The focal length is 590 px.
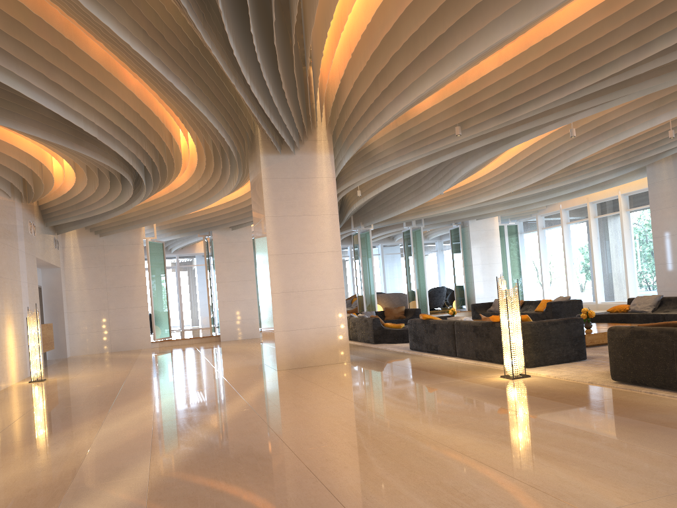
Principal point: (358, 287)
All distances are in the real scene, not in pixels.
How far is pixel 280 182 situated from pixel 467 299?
540 inches

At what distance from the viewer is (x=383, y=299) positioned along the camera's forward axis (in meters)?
23.6

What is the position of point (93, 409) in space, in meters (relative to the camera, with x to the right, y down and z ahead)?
(-3.18, 1.46, 7.04)

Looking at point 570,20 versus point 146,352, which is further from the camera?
point 146,352

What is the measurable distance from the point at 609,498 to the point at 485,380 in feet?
12.8

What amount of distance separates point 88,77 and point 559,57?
559 centimetres

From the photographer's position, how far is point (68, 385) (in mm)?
9763

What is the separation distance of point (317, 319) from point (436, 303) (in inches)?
613

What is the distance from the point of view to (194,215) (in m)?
17.6

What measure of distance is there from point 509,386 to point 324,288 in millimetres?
4247

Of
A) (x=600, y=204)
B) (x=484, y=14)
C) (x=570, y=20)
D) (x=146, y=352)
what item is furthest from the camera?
(x=600, y=204)

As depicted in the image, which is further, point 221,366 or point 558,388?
point 221,366

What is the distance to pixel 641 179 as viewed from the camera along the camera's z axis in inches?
666

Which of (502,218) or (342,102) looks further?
(502,218)

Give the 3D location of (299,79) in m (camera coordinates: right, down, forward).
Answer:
(-0.86, -3.04, 8.57)

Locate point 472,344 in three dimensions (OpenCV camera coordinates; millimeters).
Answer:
(1670, 839, 8620)

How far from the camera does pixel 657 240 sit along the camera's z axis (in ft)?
44.3

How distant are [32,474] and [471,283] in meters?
18.7

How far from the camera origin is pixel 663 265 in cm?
1339

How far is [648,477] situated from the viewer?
3164mm

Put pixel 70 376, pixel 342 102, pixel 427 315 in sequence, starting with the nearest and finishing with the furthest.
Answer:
pixel 342 102 < pixel 427 315 < pixel 70 376

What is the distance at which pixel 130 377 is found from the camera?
33.8ft

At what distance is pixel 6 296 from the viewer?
10.7 m
